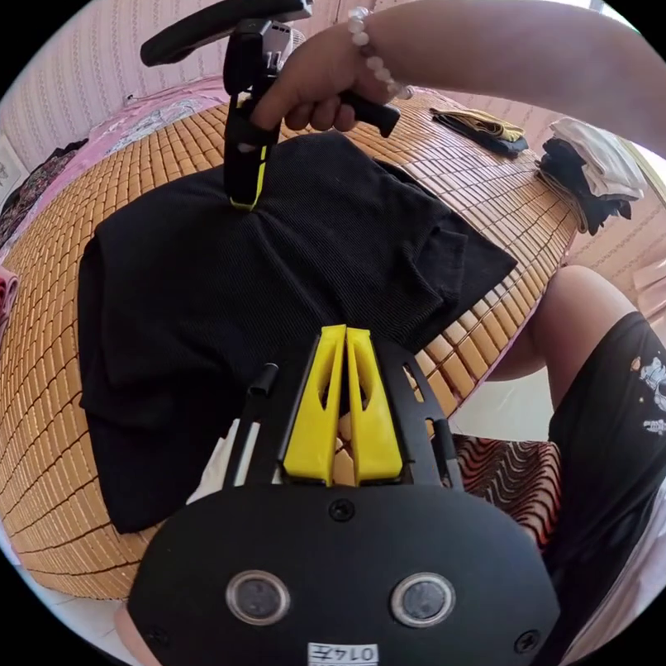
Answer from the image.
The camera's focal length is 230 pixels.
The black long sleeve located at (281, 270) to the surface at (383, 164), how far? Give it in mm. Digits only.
228
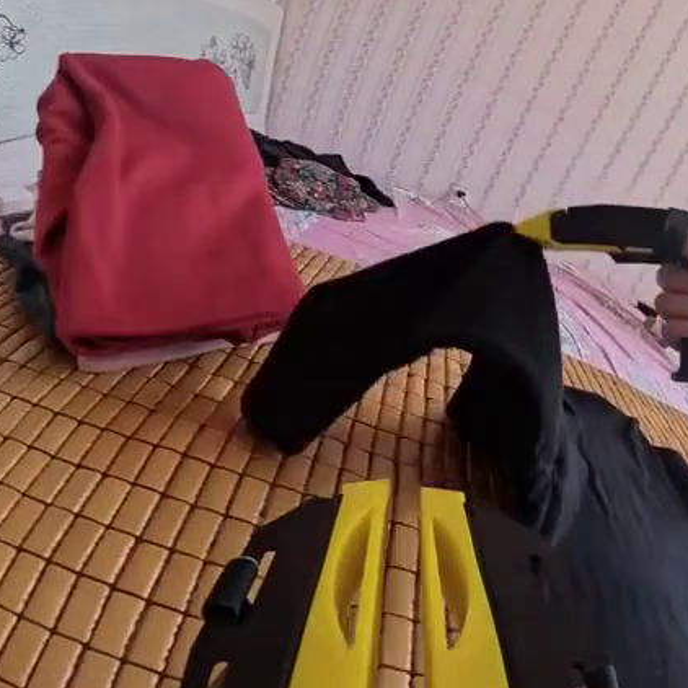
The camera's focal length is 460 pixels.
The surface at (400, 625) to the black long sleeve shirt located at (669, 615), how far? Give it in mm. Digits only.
280
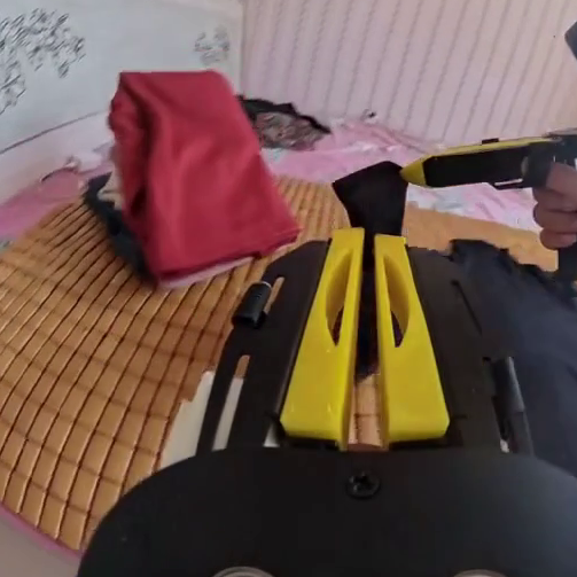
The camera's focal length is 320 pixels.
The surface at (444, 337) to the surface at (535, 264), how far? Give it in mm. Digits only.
712
